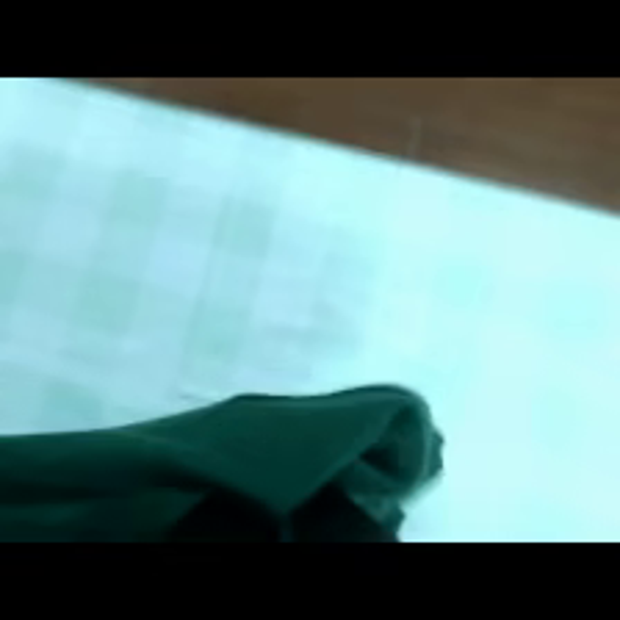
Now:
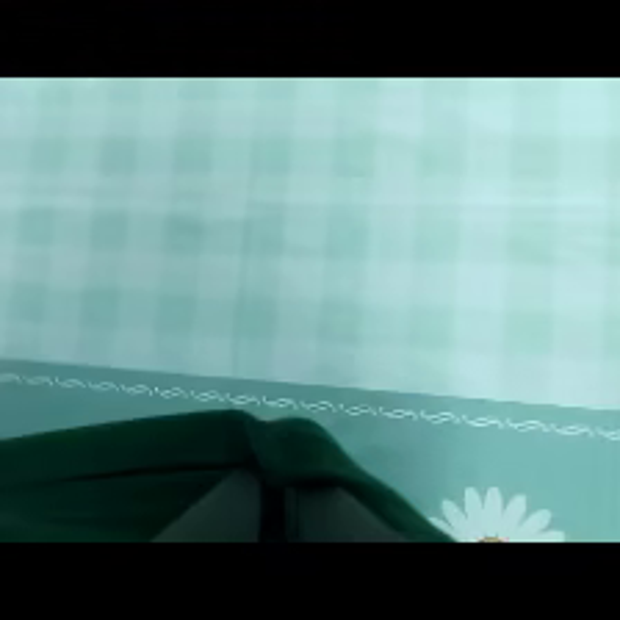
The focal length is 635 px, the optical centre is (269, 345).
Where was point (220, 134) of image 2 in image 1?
[132, 280]
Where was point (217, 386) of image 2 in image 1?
out of view
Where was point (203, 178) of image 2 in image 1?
[97, 337]
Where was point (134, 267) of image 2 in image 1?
out of view
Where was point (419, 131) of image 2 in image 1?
[394, 341]
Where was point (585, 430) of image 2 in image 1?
out of view
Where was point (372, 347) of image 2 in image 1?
out of view
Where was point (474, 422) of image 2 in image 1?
out of view
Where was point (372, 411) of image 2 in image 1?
out of view
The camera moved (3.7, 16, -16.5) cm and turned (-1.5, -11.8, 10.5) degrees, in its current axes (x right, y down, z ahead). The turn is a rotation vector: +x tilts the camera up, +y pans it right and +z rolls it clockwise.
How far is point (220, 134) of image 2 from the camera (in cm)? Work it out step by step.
Match in image 1: (132, 280)
Lens distortion: small
With the camera's turn undone = (132, 280) rotated by (1.5, 11.8, -10.5) degrees = (253, 279)
Shift in y = 279 − 134 = 145 px
Pixels from centre = 279 − 345 = -66 px
Depth = (focal length × move down − pixels from centre × move ahead) ÷ shift = (635 × 16 − (-66) × (-16.5)) ÷ 145 = (10160 − 1089) ÷ 145 = 9071 ÷ 145 = 62.6 cm
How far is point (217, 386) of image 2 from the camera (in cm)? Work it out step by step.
Match in image 1: out of view, so can't triangulate
Estimated depth ≈ 59.1 cm
